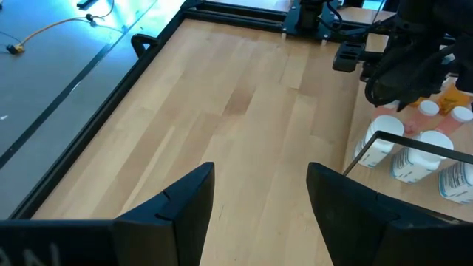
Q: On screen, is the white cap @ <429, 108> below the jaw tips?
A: no
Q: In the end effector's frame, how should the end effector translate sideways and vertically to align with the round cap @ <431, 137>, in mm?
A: right by 248, then down by 55
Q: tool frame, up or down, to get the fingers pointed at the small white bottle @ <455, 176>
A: down
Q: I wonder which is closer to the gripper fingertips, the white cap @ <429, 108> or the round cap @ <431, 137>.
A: round cap
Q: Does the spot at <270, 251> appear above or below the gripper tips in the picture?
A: below
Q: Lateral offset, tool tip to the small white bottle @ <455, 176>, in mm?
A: right by 293
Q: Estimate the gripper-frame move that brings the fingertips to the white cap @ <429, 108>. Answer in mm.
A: right by 287, then down by 31, then forward by 267
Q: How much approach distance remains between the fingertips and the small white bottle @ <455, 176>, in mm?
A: 197
